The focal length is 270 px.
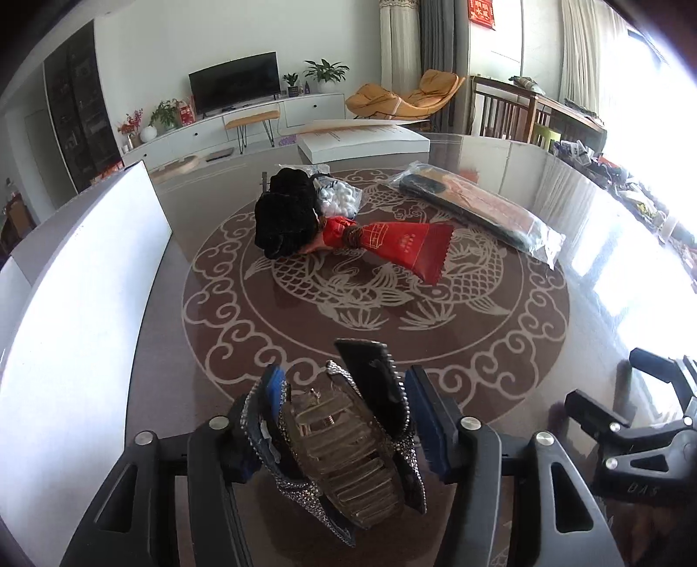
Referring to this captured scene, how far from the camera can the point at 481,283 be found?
19.3cm

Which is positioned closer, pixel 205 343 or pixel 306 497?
pixel 306 497

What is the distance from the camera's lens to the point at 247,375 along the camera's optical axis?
0.503ft

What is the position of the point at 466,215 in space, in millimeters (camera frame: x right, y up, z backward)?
(128, 89, -245)

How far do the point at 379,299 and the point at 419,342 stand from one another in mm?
43

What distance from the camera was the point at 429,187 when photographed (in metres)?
0.275

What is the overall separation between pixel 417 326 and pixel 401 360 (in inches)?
1.14

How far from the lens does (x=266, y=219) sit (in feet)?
0.624

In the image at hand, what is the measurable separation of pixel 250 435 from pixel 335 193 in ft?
0.708

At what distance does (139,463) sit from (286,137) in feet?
9.451

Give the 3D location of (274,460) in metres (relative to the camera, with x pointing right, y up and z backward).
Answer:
(-0.021, -0.050, -0.073)

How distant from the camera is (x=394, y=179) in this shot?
0.303 meters

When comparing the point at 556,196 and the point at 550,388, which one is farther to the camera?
the point at 556,196

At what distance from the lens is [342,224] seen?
0.669 ft

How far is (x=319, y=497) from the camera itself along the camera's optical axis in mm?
77

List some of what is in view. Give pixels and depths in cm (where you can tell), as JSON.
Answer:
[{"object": "white flat box", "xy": [362, 139], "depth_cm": 37.5}, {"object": "red packet", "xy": [397, 248], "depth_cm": 17.3}, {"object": "black scrunchie", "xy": [285, 218], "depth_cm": 19.0}, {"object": "white board", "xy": [83, 283]}, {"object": "phone case", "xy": [479, 210], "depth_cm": 24.1}]

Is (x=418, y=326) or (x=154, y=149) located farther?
(x=154, y=149)

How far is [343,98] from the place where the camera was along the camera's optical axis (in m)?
2.226
